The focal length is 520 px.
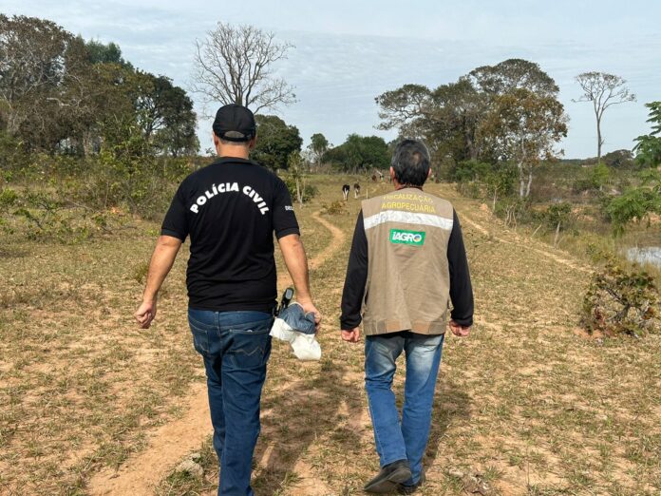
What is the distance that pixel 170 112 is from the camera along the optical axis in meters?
49.8

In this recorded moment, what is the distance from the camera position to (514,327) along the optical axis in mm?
6750

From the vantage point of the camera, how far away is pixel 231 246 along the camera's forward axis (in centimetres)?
243

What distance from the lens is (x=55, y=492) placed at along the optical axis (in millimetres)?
2865

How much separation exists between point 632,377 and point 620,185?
2770 centimetres

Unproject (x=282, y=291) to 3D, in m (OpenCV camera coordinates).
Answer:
(-0.76, 0.69, 8.30)

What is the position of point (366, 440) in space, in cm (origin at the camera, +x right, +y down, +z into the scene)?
(25, 134, 362)

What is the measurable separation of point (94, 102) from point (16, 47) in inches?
188

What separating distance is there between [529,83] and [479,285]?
39.8 m

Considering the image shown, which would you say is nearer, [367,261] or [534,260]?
[367,261]

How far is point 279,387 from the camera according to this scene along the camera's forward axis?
456 centimetres

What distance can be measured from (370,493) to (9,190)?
10555mm

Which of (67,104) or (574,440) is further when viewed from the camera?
(67,104)

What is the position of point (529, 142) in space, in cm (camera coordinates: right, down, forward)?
(1042, -554, 2728)

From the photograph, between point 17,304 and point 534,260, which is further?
point 534,260

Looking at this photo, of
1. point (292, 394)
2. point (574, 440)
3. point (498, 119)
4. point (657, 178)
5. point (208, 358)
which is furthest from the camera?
point (498, 119)

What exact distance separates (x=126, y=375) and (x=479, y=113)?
43207mm

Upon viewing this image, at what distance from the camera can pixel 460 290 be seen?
9.22 feet

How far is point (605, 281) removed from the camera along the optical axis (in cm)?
671

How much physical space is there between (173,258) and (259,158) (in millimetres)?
38685

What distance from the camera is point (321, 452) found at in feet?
11.2

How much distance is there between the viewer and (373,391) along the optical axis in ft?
9.23

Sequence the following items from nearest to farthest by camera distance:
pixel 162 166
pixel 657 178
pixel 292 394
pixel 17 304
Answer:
pixel 292 394 < pixel 17 304 < pixel 657 178 < pixel 162 166
